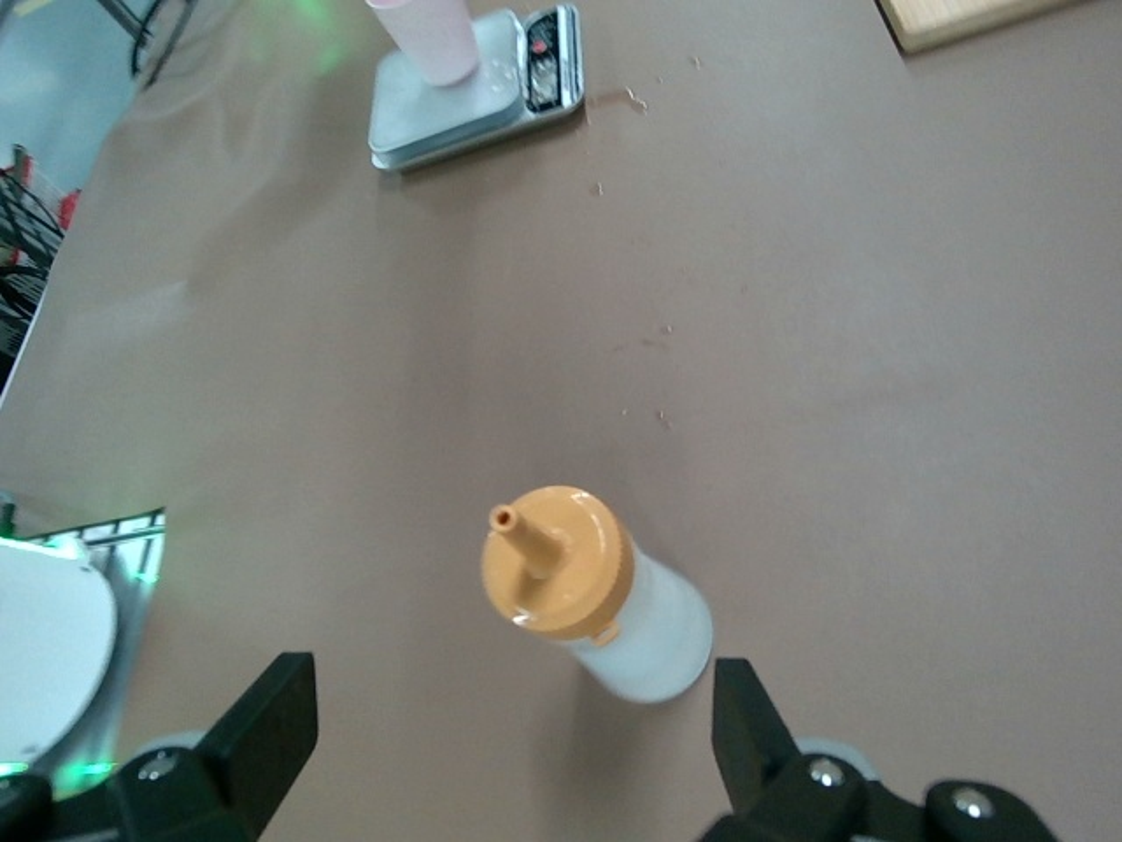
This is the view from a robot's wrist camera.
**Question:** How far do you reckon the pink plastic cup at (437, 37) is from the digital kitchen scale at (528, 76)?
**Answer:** 8.3 cm

